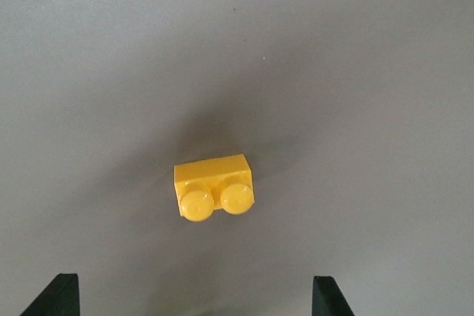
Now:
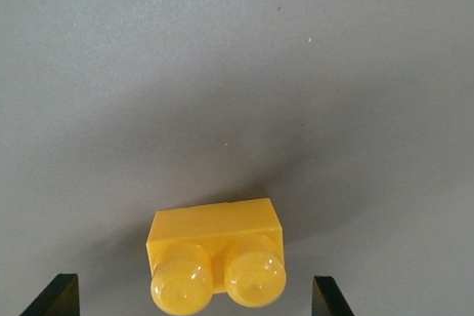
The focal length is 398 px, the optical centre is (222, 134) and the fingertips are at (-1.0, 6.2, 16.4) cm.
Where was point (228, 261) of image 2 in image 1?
[221, 190]
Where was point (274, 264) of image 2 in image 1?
[247, 190]
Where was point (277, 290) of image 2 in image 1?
[250, 203]
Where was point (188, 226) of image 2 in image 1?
[195, 172]
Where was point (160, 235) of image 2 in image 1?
[180, 179]
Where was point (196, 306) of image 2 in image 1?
[205, 215]
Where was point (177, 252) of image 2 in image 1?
[192, 187]
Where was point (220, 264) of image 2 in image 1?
[217, 192]
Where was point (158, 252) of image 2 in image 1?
[181, 188]
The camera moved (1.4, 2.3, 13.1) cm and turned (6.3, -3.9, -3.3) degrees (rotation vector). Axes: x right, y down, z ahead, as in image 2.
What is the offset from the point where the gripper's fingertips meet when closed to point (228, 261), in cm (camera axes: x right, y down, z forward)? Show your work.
In image 1: (221, 190)
Lens distortion: small
Corrected for the turn = (221, 190) rotated by (-6.3, 3.9, 3.3) degrees = (244, 236)
Shift in y = 236 − 261 = -25 px
Pixels from centre = 236 − 134 = 102 px
Depth = (focal length × move down − pixels from centre × move ahead) ÷ shift = (398 × 2.3 − 102 × 13.1) ÷ (-25) = (915.4 − 1336.2) ÷ (-25) = -420.8 ÷ (-25) = 16.8 cm
Right of the camera = (x − centre x) × depth ÷ focal length = (228 − 222) × 16.8 ÷ 398 = 0.3 cm
Down from the camera = (y − centre y) × depth ÷ focal length = (261 − 134) × 16.8 ÷ 398 = 5.4 cm
Offset = (right, down, depth) − fingertips = (0.3, 5.4, 16.8) − (-1.0, 6.2, 16.4) = (1.3, -0.8, 0.4) cm
Between the fingers? maybe
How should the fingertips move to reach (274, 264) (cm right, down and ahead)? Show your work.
In image 1: (247, 190)
Lens distortion: small
Corrected for the turn = (247, 190) rotated by (-6.3, 3.9, 3.3) degrees = (271, 238)
Shift in y = 238 − 264 = -26 px
Pixels from centre = 238 − 134 = 104 px
Depth = (focal length × move down − pixels from centre × move ahead) ÷ shift = (398 × 2.3 − 104 × 13.1) ÷ (-26) = (915.4 − 1362.4) ÷ (-26) = -447 ÷ (-26) = 17.2 cm
Right of the camera = (x − centre x) × depth ÷ focal length = (274 − 222) × 17.2 ÷ 398 = 2.2 cm
Down from the camera = (y − centre y) × depth ÷ focal length = (264 − 134) × 17.2 ÷ 398 = 5.6 cm
Offset = (right, down, depth) − fingertips = (2.2, 5.6, 17.2) − (-1.0, 6.2, 16.4) = (3.2, -0.6, 0.8) cm
Between the fingers? maybe
